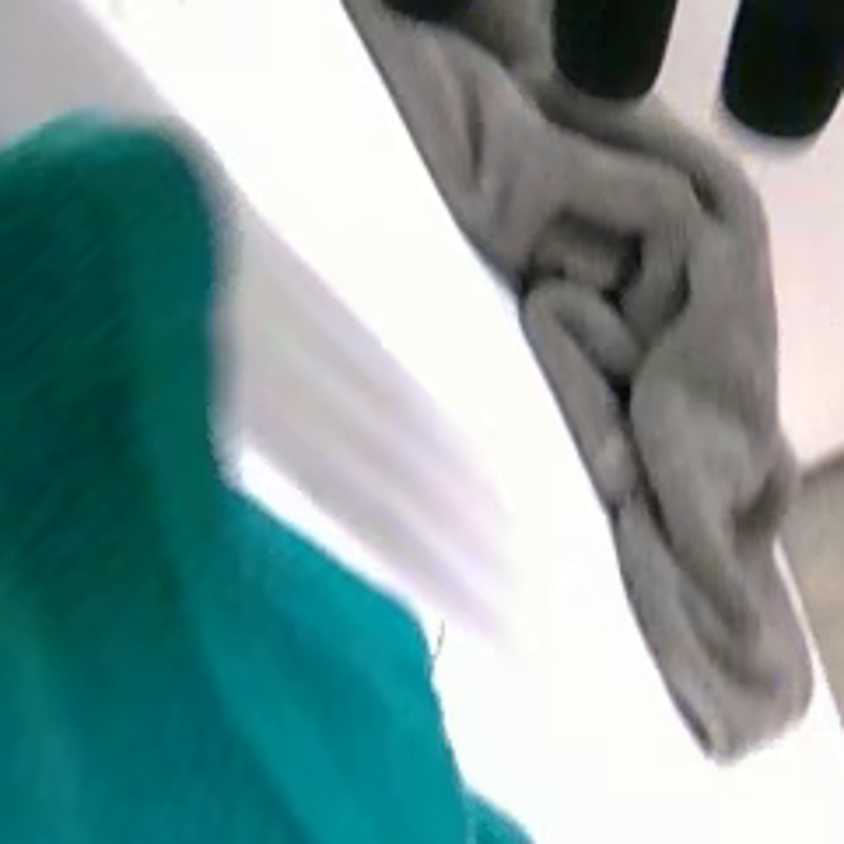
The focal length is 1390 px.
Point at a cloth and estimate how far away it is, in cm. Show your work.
Location: (618, 222)
Edge pixels: (529, 336), (763, 225)
Size in the image = sqrt((763 - 529)^2 + (336 - 225)^2) = 259 px
Actual size: about 9.3 cm
Depth = focal length * actual size / size in the image = 1390 * 9.3 / 259 = 49.9 cm
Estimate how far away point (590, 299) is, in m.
0.519
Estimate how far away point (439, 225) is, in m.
0.489
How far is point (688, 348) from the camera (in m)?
0.499
